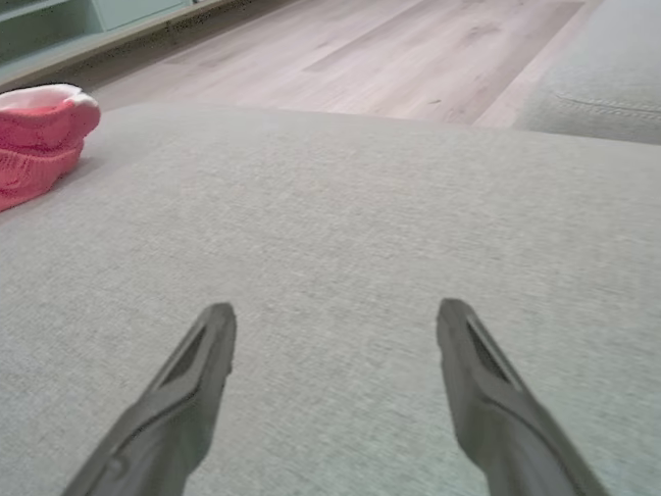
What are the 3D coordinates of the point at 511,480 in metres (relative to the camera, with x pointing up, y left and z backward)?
(-0.033, -0.026, -0.069)

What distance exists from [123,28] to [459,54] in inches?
51.56

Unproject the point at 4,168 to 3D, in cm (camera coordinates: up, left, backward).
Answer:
(5.4, 22.2, -34.2)

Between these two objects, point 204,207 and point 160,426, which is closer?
point 160,426

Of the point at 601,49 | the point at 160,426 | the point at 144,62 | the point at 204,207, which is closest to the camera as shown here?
the point at 160,426

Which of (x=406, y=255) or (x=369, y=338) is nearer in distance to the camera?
(x=369, y=338)

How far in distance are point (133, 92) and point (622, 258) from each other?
1.969 m

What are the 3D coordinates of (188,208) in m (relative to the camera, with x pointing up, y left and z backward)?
(0.023, 0.085, -0.302)

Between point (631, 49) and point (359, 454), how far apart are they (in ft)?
1.707

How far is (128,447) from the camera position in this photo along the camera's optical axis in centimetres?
7.2

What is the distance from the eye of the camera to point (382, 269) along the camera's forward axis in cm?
22.4

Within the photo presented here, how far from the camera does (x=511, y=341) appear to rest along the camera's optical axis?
17.8 centimetres

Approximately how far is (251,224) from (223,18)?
9.118 ft

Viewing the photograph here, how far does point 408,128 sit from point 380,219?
14.0 centimetres

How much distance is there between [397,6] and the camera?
237.7 centimetres

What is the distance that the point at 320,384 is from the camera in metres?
0.177

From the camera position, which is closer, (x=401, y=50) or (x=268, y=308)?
(x=268, y=308)

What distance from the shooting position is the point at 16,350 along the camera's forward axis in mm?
227

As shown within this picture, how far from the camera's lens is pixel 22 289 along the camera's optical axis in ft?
0.873

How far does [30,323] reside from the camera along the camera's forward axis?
0.792 feet

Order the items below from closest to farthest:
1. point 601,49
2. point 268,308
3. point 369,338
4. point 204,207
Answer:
point 369,338
point 268,308
point 204,207
point 601,49

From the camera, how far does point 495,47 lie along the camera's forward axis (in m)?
1.698

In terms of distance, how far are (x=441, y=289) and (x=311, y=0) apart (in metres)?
2.915
